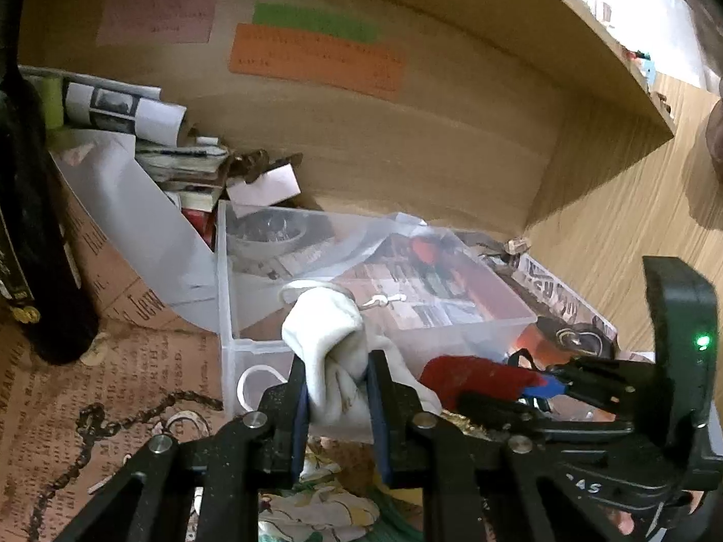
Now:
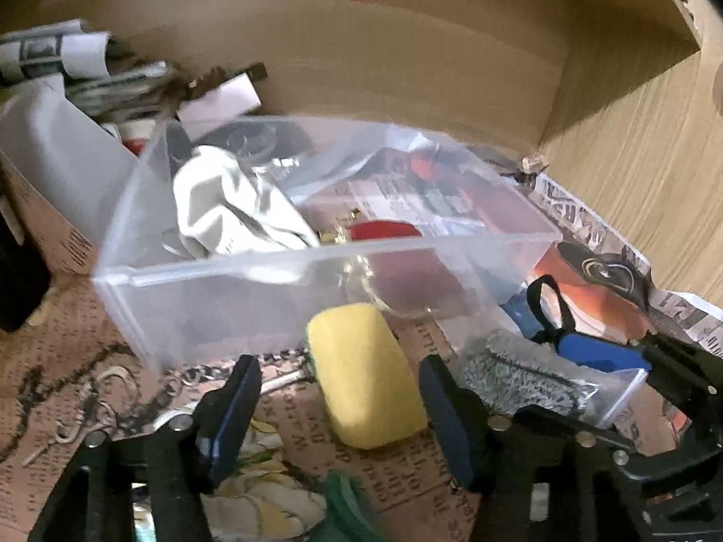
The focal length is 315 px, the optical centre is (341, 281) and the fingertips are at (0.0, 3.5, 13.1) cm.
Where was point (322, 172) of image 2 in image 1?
[343, 255]
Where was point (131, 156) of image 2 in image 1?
[189, 225]
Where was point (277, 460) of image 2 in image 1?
[337, 481]
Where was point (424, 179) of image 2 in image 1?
[424, 262]
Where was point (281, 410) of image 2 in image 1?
[329, 448]
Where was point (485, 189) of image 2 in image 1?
[475, 272]
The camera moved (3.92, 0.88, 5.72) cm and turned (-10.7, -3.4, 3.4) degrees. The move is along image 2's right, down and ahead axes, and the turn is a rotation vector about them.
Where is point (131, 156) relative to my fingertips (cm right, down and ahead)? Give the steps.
In image 1: (189, 225)
Lens distortion: too large to triangulate
Estimated depth ≈ 19.4 cm
Right of the camera ≈ -16.6 cm
Down from the camera ≈ -10.0 cm
Offset = (right, down, depth) - fingertips = (-16.6, -10.0, 19.4) - (0.0, 3.5, 13.1) = (-16.6, -13.5, 6.3) cm
Between the fingers? no
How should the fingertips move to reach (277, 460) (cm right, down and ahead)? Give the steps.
In image 1: (337, 481)
Lens distortion: too large to triangulate
Estimated depth ≈ 11.1 cm
Right of the camera ≈ -2.6 cm
Down from the camera ≈ 7.3 cm
Offset = (right, down, depth) - fingertips = (-2.6, 7.3, 11.1) - (0.0, 3.5, 13.1) = (-2.6, 3.8, -2.0) cm
Between the fingers? no
